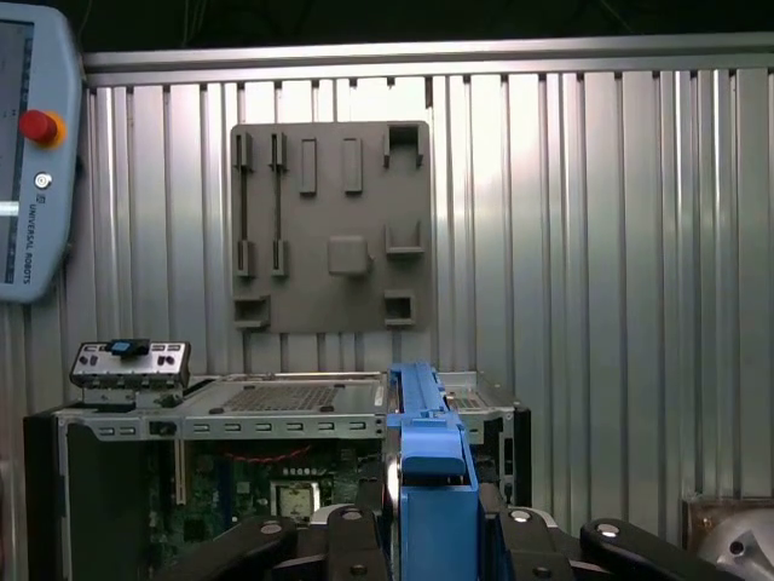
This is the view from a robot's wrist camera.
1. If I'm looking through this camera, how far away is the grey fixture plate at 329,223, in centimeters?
The grey fixture plate at 329,223 sits about 49.5 centimeters away.
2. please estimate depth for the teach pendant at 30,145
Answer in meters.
The camera is 0.470 meters from the teach pendant at 30,145.
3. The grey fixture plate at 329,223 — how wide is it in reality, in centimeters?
Something like 20.6 centimeters.
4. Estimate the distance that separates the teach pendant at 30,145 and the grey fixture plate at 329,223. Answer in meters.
I'd say 0.305 meters.
